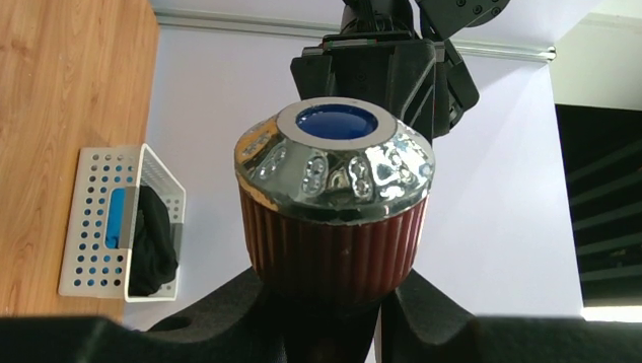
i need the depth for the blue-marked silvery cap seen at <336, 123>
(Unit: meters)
0.090 meters.

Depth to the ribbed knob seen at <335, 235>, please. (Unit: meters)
0.075 meters.

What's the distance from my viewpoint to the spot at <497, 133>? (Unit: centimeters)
99.7 centimeters.

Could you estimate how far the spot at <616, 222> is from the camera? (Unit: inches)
87.6 inches.

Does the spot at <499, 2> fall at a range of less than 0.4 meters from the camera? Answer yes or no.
Yes.

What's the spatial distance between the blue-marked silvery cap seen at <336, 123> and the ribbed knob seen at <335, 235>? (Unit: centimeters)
2.6 centimeters.

